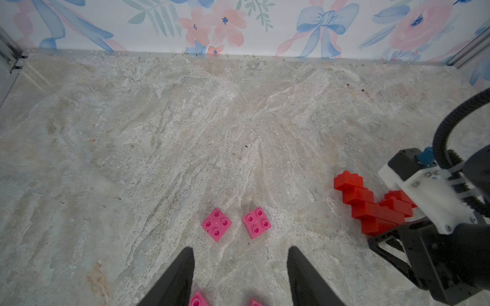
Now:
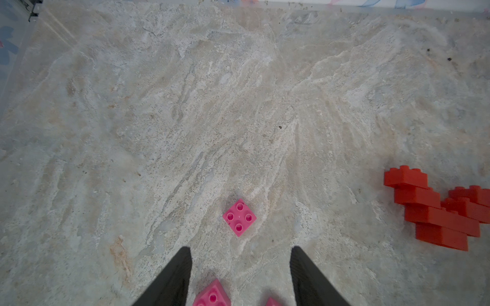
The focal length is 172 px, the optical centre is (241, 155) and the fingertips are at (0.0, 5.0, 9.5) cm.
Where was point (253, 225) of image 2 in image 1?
[230, 231]
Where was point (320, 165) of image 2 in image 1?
[282, 173]
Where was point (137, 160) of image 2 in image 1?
[117, 185]
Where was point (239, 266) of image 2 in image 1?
[220, 272]
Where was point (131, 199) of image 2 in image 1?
[110, 223]
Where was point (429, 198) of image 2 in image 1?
[365, 195]
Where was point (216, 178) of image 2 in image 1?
[194, 194]
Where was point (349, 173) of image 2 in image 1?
[305, 177]
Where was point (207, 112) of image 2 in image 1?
[183, 139]
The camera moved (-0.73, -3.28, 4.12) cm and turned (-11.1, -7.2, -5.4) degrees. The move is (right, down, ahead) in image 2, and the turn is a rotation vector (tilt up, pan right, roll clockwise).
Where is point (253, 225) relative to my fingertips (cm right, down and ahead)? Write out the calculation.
Same point in image 1: (230, 231)
Lens distortion: small
Corrected for the turn = (230, 231) rotated by (11.1, 7.2, 5.4) degrees = (247, 193)
Shift in y = 193 - 225 = -32 px
Pixels from centre = 193 - 155 = 38 px
Depth = (focal length × move down - pixels from centre × move ahead) / shift = (172 × (-3.28) - 38 × 4.12) / (-32) = (-564.16 - 156.56) / (-32) = -720.72 / (-32) = 22.5 cm
Right of the camera ≈ 1.6 cm
Down from the camera ≈ 8.5 cm
From the fingertips = (right, down, depth) - fingertips = (1.6, 8.5, 22.5) - (0.0, 5.0, 9.5) = (1.6, 3.5, 13.0) cm
Would closing now pinch that exact spot? no
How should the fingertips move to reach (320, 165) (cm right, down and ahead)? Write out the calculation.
Same point in image 1: (282, 173)
Lens distortion: small
Corrected for the turn = (282, 173) rotated by (11.1, 7.2, 5.4) degrees = (305, 145)
Shift in y = 145 - 165 = -20 px
Pixels from centre = 145 - 155 = -10 px
Depth = (focal length × move down - pixels from centre × move ahead) / shift = (172 × (-3.28) - (-10) × 4.12) / (-20) = (-564.16 - (-41.2)) / (-20) = -522.96 / (-20) = 26.1 cm
Right of the camera ≈ 12.1 cm
Down from the camera ≈ 1.4 cm
From the fingertips = (right, down, depth) - fingertips = (12.1, 1.4, 26.1) - (0.0, 5.0, 9.5) = (12.1, -3.6, 16.6) cm
Would closing now pinch that exact spot? no
